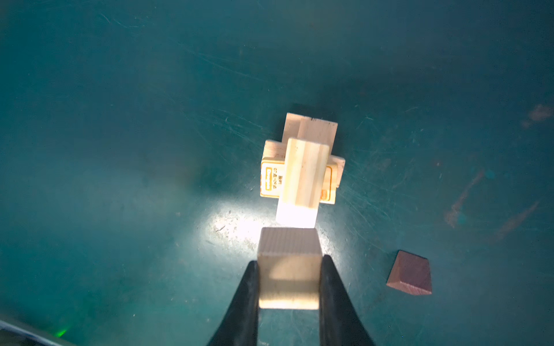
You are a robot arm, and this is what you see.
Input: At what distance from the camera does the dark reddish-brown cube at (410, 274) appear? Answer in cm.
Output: 19.0 cm
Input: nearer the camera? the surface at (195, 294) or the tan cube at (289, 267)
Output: The tan cube at (289, 267)
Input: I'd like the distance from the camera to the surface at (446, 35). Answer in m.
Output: 0.169 m
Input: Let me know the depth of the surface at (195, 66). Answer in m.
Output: 0.213 m
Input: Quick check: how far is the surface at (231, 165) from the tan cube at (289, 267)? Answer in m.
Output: 0.158 m
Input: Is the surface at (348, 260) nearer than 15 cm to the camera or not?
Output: No
